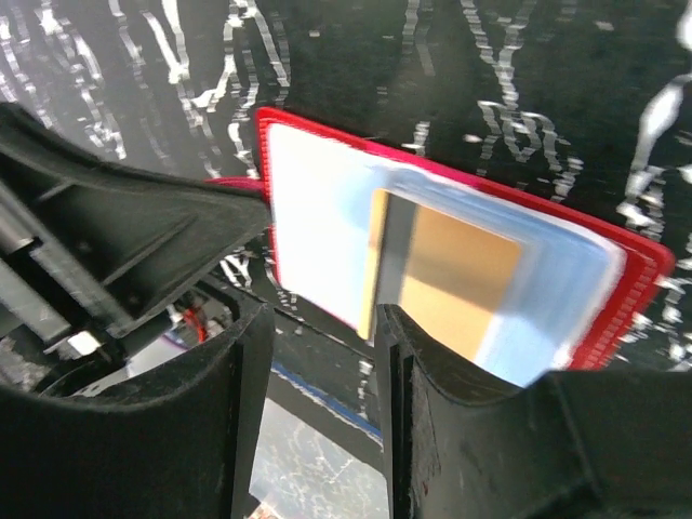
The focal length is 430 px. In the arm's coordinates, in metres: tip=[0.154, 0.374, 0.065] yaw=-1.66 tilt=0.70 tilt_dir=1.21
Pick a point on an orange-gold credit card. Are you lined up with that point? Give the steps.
Orange-gold credit card: at (438, 265)
Where the gripper would land if lowered vertically: (383, 259)
Gap right in the image ≈ 0.022 m
Gap up in the image ≈ 0.009 m
Image right, in the arm's axes = (cos(yaw), sin(yaw)) = (cos(-1.66), sin(-1.66)) = (-0.089, -0.996)
Image up, in the arm's axes = (-sin(yaw), cos(yaw)) = (0.996, -0.089)
Move = gap right × image right + gap up × image up = 0.022 × (-0.089, -0.996) + 0.009 × (0.996, -0.089) = (0.007, -0.023) m
Target = tip + move = (0.154, 0.374) + (0.007, -0.023) = (0.161, 0.351) m
Distance to move = √(0.007² + (-0.023)²) = 0.024 m
Lined up (within 0.02 m)? 0.024 ≥ 0.02, so no
